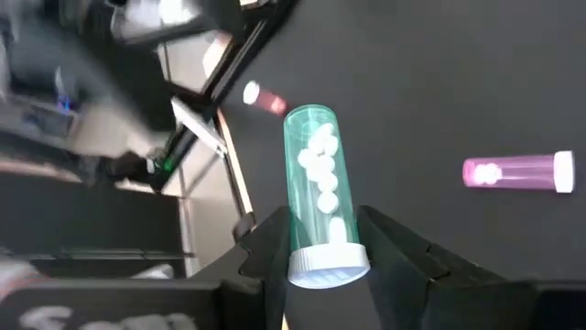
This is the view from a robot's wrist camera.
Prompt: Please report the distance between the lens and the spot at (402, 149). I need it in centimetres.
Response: 29.5 centimetres.

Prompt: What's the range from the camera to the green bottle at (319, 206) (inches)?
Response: 3.9 inches.

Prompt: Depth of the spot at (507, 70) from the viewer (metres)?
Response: 0.240 metres.

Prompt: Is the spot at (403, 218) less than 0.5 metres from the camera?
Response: Yes.

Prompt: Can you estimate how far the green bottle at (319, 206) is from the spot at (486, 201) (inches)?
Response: 7.8 inches.

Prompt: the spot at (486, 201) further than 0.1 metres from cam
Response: Yes.

